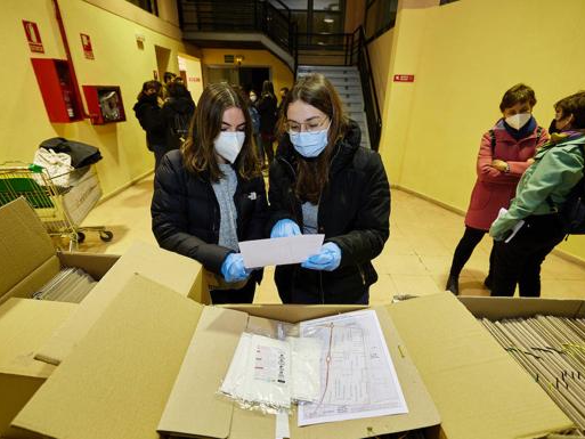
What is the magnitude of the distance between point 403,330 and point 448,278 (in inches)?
82.1

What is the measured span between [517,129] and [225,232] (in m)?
2.18

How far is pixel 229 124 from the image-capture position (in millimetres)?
1250

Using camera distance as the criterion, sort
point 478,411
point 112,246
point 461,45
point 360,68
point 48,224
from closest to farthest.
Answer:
point 478,411
point 48,224
point 112,246
point 461,45
point 360,68

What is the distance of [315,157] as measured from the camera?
1.20 meters

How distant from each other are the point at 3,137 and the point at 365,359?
12.3 feet

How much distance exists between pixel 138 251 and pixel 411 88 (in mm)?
4668

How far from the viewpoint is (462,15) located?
3.64 meters

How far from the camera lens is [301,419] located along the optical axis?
2.20 feet

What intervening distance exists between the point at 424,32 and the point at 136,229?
4.69m

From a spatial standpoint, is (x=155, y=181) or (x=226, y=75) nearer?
(x=155, y=181)

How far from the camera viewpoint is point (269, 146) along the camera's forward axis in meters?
6.04

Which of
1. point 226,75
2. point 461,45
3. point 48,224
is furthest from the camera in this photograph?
point 226,75

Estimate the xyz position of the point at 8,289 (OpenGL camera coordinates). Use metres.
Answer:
(-0.99, -0.24, -1.04)

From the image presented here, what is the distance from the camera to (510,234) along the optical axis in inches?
70.0

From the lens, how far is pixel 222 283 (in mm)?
1379

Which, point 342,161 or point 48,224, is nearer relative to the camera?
point 342,161

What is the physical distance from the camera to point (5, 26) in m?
2.79

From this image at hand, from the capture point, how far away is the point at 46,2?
3.24m

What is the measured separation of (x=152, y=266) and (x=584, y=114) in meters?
2.08

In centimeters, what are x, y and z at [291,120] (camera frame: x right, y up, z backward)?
(0, 39, -115)

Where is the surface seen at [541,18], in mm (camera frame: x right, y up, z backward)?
(2526, 2037, -2927)

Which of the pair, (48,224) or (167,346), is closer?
(167,346)
